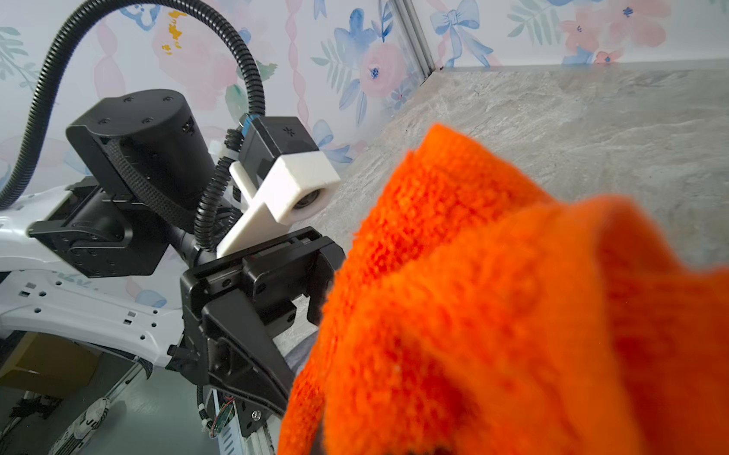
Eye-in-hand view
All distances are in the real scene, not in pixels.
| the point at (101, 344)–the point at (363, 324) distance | 47.2 centimeters. |
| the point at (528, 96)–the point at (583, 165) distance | 20.0 centimeters. |
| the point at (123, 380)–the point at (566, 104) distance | 110.8 centimeters. |
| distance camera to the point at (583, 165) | 40.7 centimeters. |
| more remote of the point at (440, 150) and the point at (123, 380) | The point at (123, 380). |
